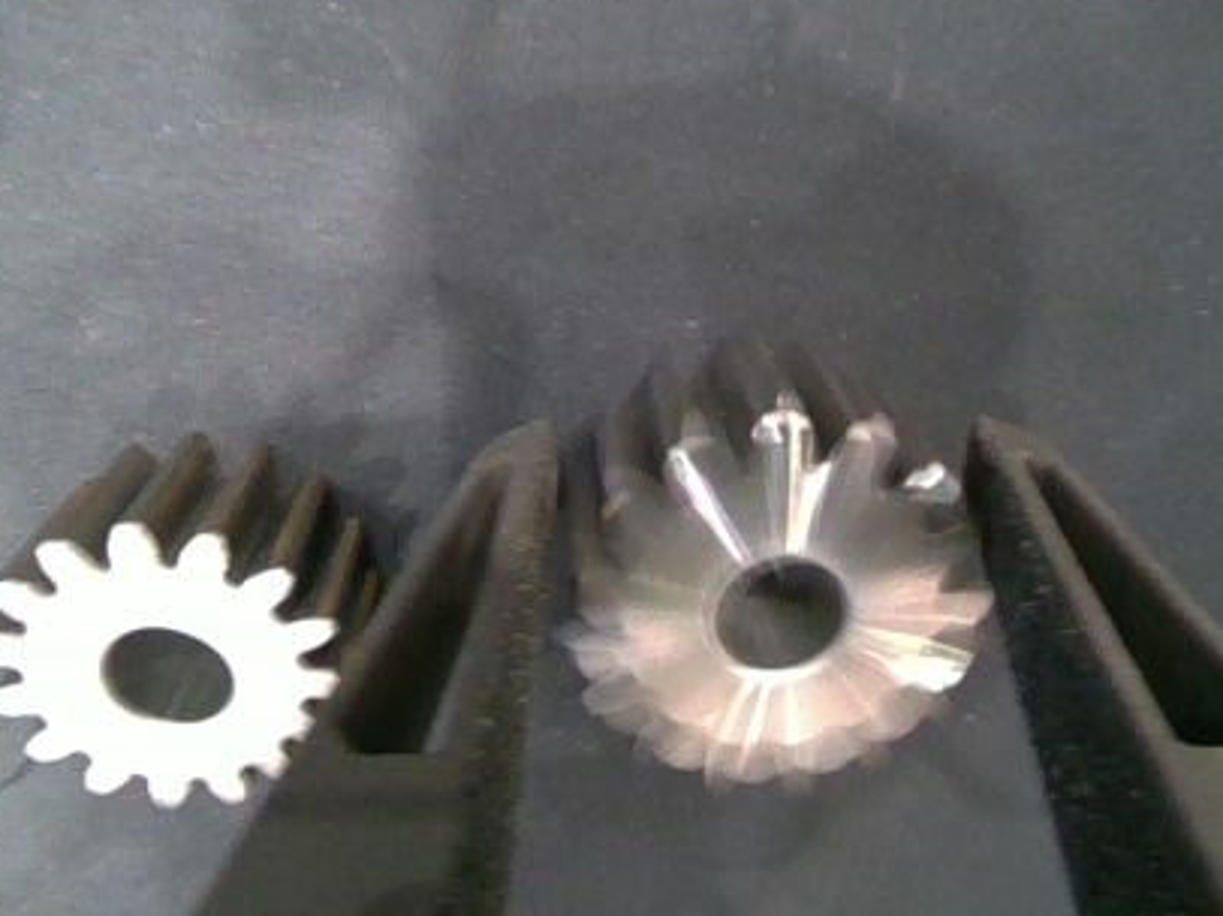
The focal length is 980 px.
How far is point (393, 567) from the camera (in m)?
0.140
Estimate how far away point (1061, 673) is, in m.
0.092
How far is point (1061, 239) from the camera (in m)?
0.130
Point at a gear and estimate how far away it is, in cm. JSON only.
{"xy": [778, 537], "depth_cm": 10.6}
